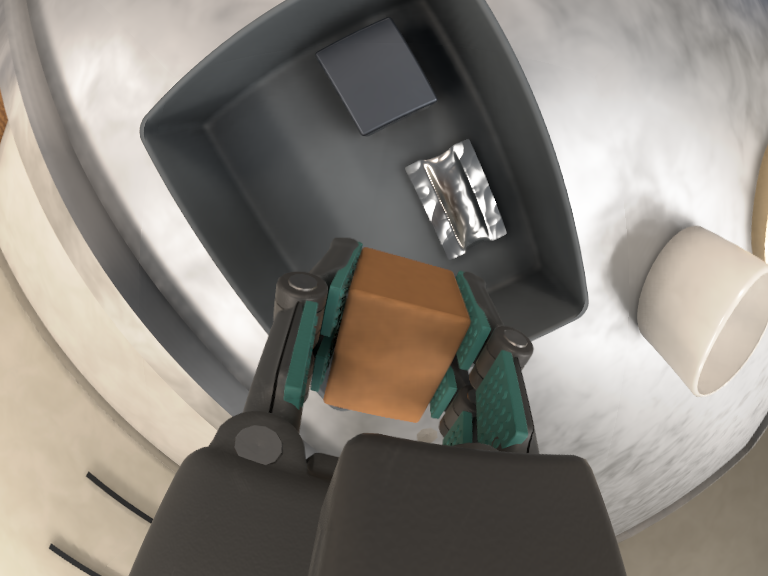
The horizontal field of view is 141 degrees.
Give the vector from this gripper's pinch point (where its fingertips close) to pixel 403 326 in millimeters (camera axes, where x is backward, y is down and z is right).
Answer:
(26, -1, 2)

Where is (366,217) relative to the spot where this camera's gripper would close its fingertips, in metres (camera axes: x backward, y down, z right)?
(-0.069, -0.062, -0.017)

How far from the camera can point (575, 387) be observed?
0.288 metres

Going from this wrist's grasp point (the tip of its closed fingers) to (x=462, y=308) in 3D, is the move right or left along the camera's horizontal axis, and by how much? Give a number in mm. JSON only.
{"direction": "right", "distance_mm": 24}

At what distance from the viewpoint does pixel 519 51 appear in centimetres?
15.1

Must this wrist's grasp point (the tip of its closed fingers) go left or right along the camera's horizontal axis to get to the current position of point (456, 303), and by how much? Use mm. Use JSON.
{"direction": "right", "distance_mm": 23}

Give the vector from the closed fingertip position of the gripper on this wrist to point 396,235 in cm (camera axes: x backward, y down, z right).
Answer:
(-7.5, -5.1, 0.4)

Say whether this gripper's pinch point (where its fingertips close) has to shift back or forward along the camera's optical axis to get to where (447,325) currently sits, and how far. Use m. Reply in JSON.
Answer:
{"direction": "back", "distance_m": 0.027}

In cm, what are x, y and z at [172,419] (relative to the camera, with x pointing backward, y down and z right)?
(-169.7, 91.9, -147.8)

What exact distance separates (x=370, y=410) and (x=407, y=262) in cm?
6.8

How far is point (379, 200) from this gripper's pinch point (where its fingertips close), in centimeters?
9.6

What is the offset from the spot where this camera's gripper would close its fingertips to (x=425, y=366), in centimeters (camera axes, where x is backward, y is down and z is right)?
(1.8, 1.5, 1.1)

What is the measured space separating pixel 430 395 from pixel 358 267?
6.1 centimetres

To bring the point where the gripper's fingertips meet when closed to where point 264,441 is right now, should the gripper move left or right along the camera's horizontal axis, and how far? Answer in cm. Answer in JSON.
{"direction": "left", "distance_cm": 2.5}

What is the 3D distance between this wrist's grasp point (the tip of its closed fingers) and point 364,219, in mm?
94

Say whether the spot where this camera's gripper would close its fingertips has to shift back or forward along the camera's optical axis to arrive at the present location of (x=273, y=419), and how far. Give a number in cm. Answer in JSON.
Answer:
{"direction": "back", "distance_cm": 8.6}

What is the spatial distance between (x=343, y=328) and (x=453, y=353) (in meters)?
0.042

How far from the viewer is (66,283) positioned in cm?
121.1

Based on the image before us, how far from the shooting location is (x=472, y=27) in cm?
11.1

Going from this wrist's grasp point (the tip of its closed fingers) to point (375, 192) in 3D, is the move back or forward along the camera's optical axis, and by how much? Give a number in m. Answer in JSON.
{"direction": "forward", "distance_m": 0.061}
